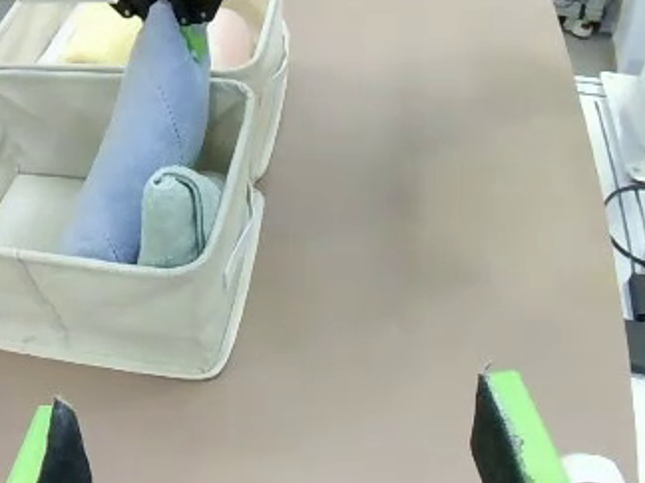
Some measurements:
Q1. Identify whichever of pixel 423,203 and pixel 285,446 lies farther from the camera.
1) pixel 285,446 2) pixel 423,203
A1. 2

Q2. Distance of pixel 570,249 from the lens?
1) 213.0 in 2) 106.8 in 3) 26.8 in 4) 53.5 in
A2. 3

Q3. I want the depth gap: how far behind the lavender-blue cone-folded towel at 148,124 is pixel 644,142?
1) 36.3 in 2) 3.5 in 3) 16.7 in 4) 7.7 in
A3. 3

Q4. what depth is the pale mint-green folded towel at 176,215 at
1) 19.8 in 2) 32.8 in
A4. 1

Q5. I need to know: is pixel 427,195 over 10 in from the camera?
1) No 2) Yes
A5. 2

Q6. So how far away from us is pixel 247,106 in this picture?
1) 12.3 in 2) 23.1 in 3) 43.6 in
A6. 2

Q7. Distance from the lavender-blue cone-folded towel at 148,124 to the pale mint-green folded towel at 176,215?
1) 3.6 in 2) 1.9 in
A7. 1

